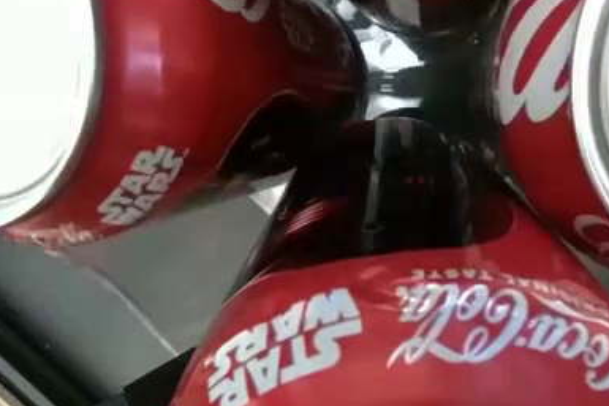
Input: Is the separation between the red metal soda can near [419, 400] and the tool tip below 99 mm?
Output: yes
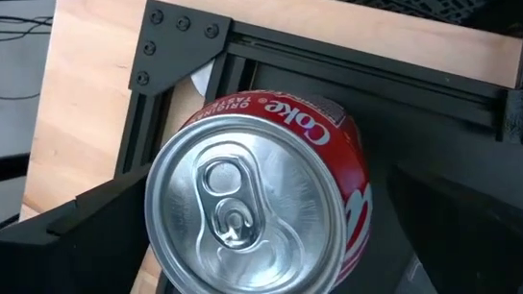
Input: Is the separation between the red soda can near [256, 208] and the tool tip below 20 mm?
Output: no
